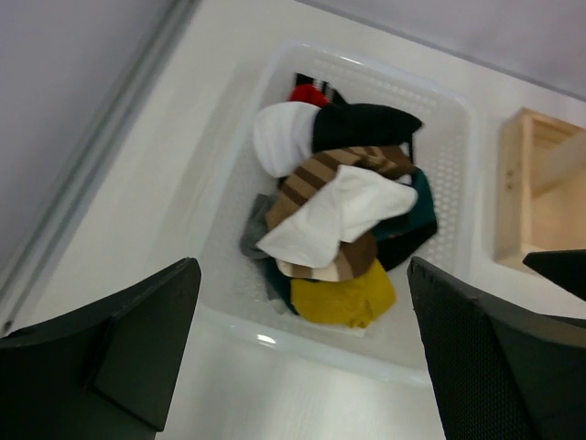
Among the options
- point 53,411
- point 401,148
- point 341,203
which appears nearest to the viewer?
point 53,411

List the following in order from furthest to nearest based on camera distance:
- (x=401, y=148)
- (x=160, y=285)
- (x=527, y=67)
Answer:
1. (x=527, y=67)
2. (x=401, y=148)
3. (x=160, y=285)

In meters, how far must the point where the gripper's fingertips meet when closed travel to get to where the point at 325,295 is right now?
0.23

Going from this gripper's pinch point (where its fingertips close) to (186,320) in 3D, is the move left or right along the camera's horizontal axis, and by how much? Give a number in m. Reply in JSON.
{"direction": "left", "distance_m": 0.043}

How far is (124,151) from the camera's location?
1.490ft

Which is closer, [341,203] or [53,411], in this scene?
[53,411]

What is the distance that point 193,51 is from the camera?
0.53m

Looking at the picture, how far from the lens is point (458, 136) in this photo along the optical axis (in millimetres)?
439

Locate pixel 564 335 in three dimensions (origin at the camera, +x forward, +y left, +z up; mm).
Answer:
(70, -53, -23)

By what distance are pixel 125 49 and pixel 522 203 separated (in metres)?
0.60

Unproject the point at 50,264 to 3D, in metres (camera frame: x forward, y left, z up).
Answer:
(0.410, 0.286, -0.051)

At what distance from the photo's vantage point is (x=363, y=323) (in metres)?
0.39

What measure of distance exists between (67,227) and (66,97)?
0.532 ft

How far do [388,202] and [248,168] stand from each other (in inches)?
6.23

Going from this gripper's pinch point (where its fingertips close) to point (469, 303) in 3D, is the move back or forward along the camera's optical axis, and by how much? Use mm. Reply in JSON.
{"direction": "back", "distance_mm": 56}

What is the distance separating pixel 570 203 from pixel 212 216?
533mm

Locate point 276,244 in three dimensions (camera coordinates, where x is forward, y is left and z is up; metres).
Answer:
(0.366, 0.022, -0.024)

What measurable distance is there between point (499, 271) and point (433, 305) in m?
0.43

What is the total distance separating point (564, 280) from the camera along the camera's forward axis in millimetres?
286

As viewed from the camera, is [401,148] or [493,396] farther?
[401,148]

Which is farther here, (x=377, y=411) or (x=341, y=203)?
(x=377, y=411)

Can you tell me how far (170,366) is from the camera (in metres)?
0.12

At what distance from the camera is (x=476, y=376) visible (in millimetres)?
89

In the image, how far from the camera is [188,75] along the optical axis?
0.51 m

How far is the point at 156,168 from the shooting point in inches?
17.80

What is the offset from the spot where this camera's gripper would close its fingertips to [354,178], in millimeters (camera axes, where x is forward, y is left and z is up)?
(191, -53, 59)

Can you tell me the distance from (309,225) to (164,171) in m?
0.21
